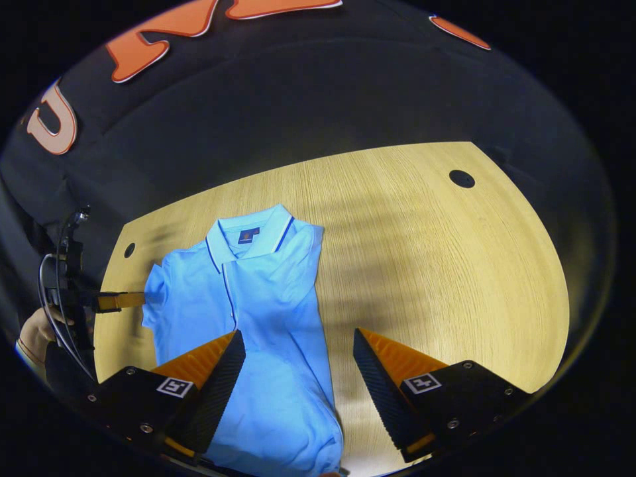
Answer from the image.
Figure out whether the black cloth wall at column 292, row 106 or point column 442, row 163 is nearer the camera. the black cloth wall at column 292, row 106
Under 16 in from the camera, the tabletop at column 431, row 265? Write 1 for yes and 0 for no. 1
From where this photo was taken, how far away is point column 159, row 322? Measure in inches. 11.3 in
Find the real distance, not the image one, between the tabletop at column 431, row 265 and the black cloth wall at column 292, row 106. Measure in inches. 13.9 in
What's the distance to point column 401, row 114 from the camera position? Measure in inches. 12.9 in
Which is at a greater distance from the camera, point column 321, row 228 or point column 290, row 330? point column 321, row 228
